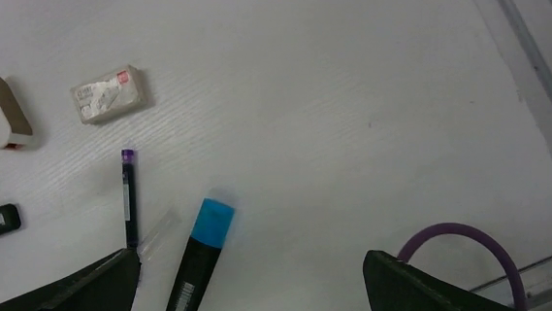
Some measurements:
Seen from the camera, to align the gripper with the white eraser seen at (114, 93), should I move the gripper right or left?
left
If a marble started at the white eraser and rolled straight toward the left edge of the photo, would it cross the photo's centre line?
no
